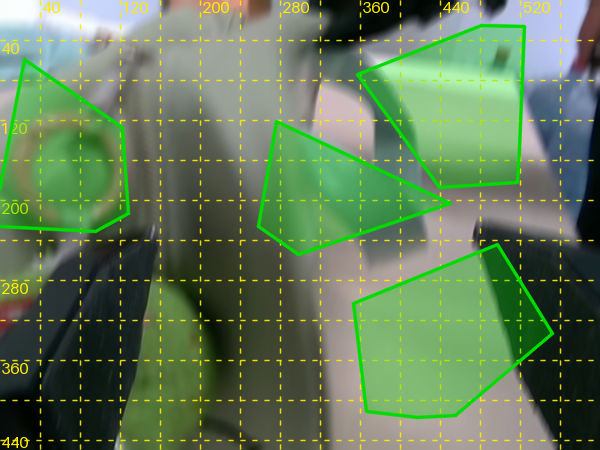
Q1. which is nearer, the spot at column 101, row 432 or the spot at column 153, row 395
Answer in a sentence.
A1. The nearer to the camera, of the spot at column 101, row 432 and the spot at column 153, row 395, is the spot at column 101, row 432.

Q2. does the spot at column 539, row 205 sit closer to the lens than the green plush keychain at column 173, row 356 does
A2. no

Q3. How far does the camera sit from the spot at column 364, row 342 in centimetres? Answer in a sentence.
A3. From the viewpoint of this photo, the spot at column 364, row 342 is 26.4 centimeters away.

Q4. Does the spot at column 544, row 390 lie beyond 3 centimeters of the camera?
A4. yes

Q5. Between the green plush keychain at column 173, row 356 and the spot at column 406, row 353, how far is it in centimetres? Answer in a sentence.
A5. In the real scene, the spot at column 406, row 353 and the green plush keychain at column 173, row 356 are separated by 17.8 centimeters, point to point.

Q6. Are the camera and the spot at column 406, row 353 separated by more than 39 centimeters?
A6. no

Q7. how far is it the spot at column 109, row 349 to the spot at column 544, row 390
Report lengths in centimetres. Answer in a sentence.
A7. The vector from the spot at column 109, row 349 to the spot at column 544, row 390 has a length of 7.2 centimeters.

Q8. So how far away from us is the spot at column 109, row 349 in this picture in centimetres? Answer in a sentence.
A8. The camera's distance to the spot at column 109, row 349 comes out to 7.3 centimeters.

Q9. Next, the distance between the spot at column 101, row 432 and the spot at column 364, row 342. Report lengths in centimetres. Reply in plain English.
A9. Straight-line distance, the spot at column 101, row 432 to the spot at column 364, row 342: 20.9 centimeters.

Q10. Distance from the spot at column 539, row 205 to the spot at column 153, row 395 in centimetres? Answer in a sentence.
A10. The spot at column 153, row 395 and the spot at column 539, row 205 are 37.1 centimeters apart.

